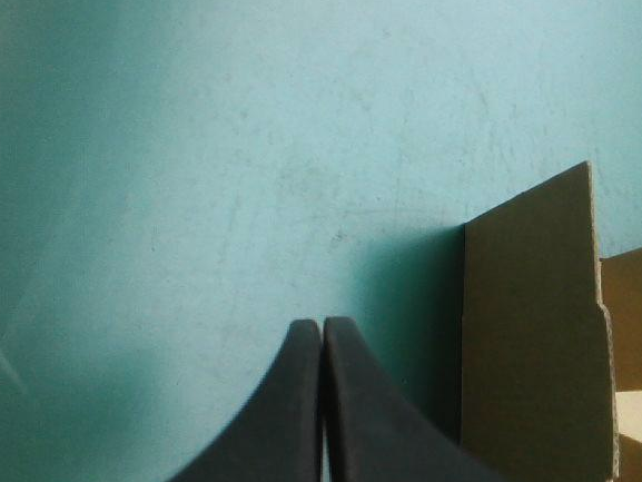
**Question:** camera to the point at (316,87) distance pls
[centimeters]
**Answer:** 30.7

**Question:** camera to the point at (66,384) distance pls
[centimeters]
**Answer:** 22.4

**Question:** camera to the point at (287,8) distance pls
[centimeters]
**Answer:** 31.0

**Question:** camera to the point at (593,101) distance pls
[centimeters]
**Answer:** 41.2

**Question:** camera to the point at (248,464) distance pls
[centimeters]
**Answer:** 6.9

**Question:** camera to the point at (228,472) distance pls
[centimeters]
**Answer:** 6.7

